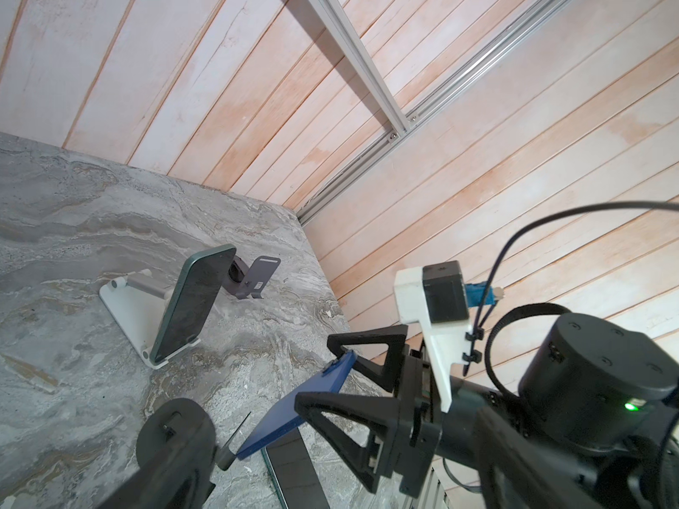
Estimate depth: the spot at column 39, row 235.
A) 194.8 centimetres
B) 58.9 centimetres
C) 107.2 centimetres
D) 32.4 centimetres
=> D
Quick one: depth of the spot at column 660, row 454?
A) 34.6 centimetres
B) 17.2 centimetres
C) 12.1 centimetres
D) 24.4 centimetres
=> B
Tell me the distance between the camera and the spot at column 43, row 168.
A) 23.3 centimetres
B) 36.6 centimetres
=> B
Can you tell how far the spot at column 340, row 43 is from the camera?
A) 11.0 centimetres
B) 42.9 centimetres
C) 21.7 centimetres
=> B
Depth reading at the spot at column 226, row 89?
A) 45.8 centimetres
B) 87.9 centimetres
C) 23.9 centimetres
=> A
